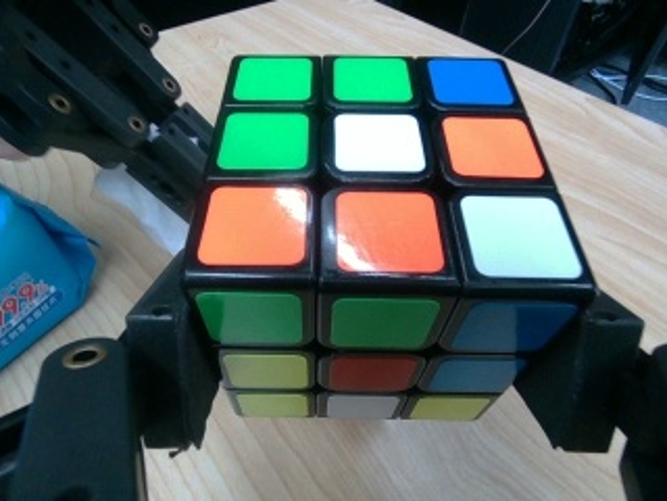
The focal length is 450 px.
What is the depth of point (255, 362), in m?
0.069
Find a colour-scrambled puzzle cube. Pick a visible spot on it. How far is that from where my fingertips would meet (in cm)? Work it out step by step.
Where the fingertips would meet: pixel (349, 276), depth ≈ 11.2 cm
Colour-scrambled puzzle cube: pixel (390, 276), depth ≈ 5.4 cm
Forward = object depth − fingertip depth = 5.4 − 11.2 = -5.8 cm
Right of the fingertips ≈ 0.0 cm
Down from the fingertips ≈ -0.3 cm
Distance = √(forward² + right² + down²) = √((-5.8)² + 0.0² + (-0.3)²) = 5.8 cm
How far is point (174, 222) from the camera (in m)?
0.169
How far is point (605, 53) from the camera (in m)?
1.536
